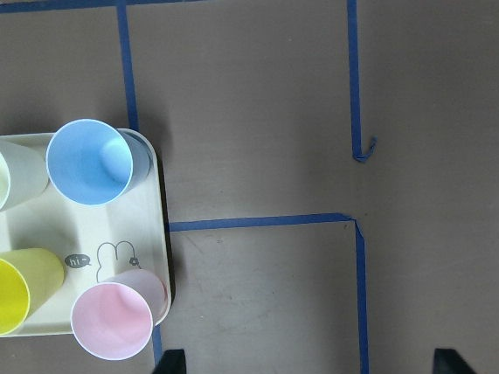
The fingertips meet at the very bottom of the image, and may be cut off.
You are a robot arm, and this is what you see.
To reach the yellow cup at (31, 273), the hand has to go left.
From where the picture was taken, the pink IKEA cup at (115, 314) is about 45 centimeters away.
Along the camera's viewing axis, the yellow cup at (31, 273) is 39 centimeters out.
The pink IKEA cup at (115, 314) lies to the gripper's left.
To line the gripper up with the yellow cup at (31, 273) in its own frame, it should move 25 centimeters to the left and 3 centimeters down.
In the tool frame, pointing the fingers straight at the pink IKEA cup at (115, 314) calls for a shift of 20 centimeters to the left and 9 centimeters down.
